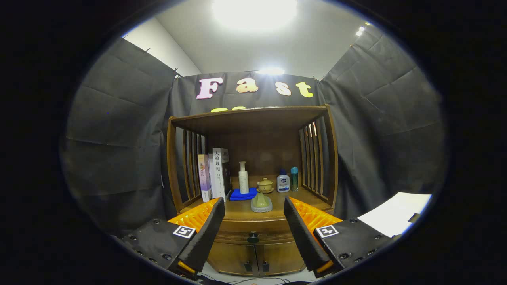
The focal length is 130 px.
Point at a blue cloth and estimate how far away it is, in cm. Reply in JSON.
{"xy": [236, 196], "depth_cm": 52.9}
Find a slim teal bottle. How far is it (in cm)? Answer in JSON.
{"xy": [294, 187], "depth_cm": 61.1}
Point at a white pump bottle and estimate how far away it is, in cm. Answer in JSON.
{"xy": [243, 173], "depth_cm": 60.2}
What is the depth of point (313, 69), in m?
2.01
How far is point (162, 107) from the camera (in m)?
0.95
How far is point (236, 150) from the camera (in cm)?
72.4
